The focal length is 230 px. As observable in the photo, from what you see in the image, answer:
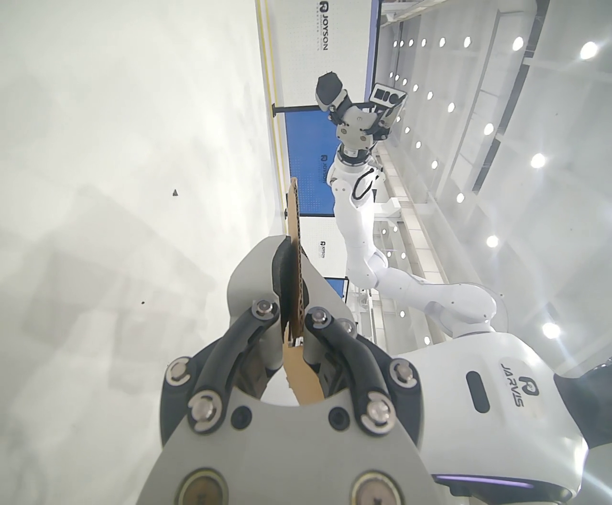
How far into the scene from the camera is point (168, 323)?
0.245m

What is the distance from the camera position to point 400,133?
723.2cm

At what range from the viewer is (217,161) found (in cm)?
33.3

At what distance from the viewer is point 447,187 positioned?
18.651ft

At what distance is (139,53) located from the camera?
177 mm

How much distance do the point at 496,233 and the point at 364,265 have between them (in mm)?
5307

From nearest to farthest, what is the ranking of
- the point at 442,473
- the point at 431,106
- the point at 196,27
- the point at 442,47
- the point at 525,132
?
the point at 196,27 → the point at 442,473 → the point at 525,132 → the point at 442,47 → the point at 431,106

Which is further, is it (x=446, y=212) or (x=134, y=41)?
(x=446, y=212)

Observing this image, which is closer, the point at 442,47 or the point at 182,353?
the point at 182,353

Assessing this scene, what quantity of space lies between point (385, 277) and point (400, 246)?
637.7 cm

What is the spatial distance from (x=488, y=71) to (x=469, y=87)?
1.523 feet

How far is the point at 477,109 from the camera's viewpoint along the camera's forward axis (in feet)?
14.801

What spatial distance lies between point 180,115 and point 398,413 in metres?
0.305

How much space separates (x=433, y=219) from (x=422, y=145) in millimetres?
2333

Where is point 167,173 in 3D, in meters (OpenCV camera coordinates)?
(-0.128, -0.085, 0.229)

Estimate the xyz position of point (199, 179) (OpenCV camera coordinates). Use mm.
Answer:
(-119, -99, 288)

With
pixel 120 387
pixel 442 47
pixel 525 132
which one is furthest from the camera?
pixel 442 47

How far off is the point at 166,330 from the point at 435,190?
7.361 meters

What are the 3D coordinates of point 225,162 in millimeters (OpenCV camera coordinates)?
(-105, -149, 357)

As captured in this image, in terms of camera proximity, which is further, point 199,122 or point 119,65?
point 199,122

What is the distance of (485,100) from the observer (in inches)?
169.29

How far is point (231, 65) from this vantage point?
0.347 meters

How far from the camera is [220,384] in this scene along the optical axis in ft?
0.210
